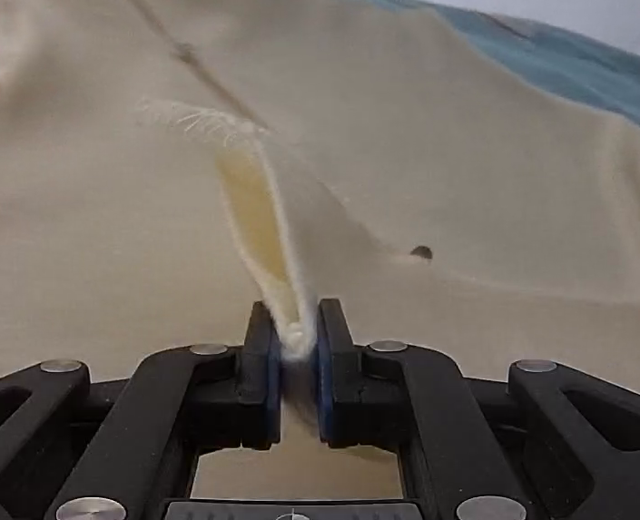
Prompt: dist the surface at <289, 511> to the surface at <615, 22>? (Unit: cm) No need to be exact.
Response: 64 centimeters.

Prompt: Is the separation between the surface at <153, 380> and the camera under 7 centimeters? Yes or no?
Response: No.

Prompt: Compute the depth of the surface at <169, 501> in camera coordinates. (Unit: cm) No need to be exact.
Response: 7 centimeters.

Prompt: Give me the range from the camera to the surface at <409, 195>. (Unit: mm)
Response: 267 millimeters.

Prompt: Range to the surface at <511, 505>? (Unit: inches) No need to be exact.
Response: 3 inches.

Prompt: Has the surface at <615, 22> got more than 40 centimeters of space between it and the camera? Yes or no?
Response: Yes.

